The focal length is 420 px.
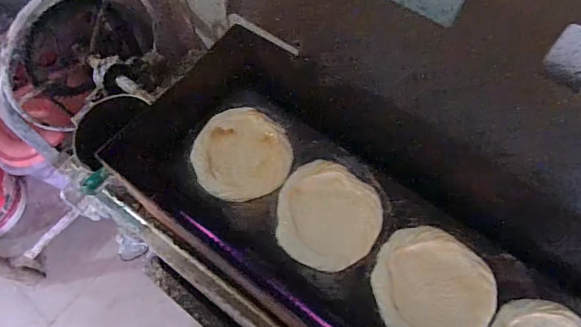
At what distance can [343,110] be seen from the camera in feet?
1.922

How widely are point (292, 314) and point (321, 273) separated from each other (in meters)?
0.156

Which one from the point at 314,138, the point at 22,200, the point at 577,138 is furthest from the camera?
the point at 22,200

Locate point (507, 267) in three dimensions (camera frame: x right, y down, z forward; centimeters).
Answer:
(27.4, 13.2, 52.9)

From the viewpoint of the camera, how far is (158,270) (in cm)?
75.7

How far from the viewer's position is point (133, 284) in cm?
127.9

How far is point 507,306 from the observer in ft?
1.652

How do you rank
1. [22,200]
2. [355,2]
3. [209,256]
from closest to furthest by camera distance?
[355,2] < [209,256] < [22,200]

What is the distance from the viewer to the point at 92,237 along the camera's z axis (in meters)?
1.344

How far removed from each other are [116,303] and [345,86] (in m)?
1.063

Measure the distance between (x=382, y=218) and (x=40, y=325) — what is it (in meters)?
1.242

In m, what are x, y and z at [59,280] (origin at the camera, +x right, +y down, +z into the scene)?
(-0.731, 0.371, 1.329)

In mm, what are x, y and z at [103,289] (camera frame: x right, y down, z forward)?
(-568, 383, 1276)

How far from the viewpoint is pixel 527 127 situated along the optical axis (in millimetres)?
486

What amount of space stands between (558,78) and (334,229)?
1.003 feet

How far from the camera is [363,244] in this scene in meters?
0.533

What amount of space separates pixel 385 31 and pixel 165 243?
469mm

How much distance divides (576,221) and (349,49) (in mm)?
342

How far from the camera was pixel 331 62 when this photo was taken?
0.576 m

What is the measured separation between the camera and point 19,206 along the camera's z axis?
122.3 centimetres

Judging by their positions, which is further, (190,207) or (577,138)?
(190,207)

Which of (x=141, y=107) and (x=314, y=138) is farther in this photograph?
(x=141, y=107)

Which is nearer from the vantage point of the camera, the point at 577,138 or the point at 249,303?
the point at 577,138
